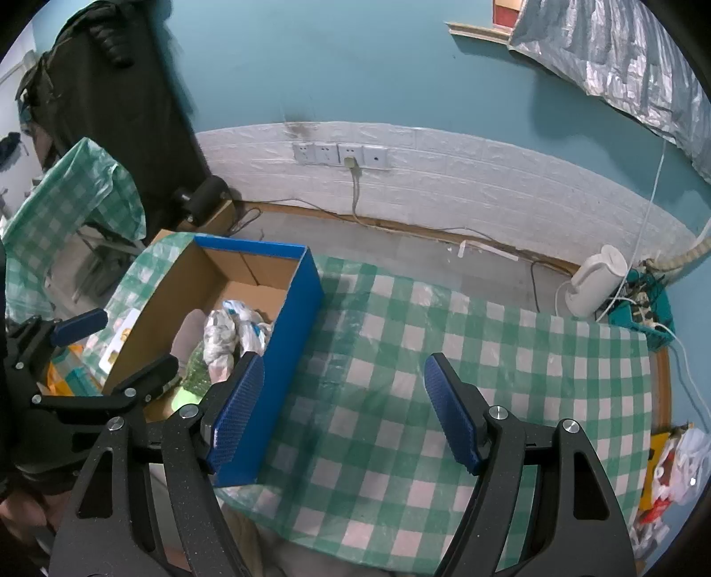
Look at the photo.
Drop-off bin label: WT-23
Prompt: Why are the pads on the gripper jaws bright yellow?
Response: They aren't yellow; the pads are blue.

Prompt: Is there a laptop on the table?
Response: No, no laptop there.

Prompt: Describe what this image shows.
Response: Dark gripper jaws with blue pads reach over a table with a green-and-white checked cover and an open box of assorted items, in a room with blue walls.

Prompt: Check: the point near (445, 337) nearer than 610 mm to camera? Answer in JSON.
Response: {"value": true}

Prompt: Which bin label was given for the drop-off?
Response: The drop-off bin label is WT-23.

